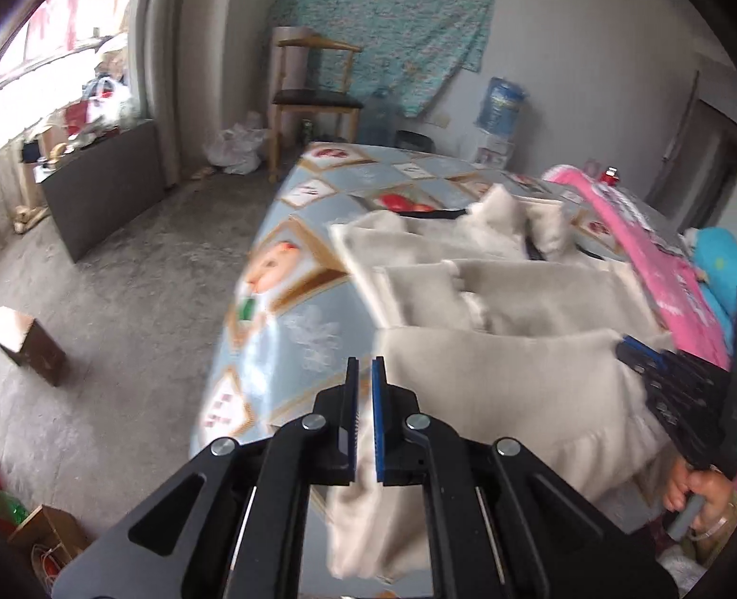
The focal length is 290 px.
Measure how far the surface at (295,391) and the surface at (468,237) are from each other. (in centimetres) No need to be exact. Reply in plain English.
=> About 28 cm, straight-line.
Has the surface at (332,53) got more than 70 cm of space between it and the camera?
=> Yes
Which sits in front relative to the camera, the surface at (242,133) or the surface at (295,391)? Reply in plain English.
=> The surface at (295,391) sits closer.
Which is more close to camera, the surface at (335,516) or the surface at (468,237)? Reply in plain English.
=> It looks like the surface at (335,516) is nearer.
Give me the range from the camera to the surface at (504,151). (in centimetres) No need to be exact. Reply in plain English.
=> About 160 cm from the camera.
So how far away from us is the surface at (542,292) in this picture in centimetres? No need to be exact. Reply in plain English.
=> It's roughly 29 cm from the lens.
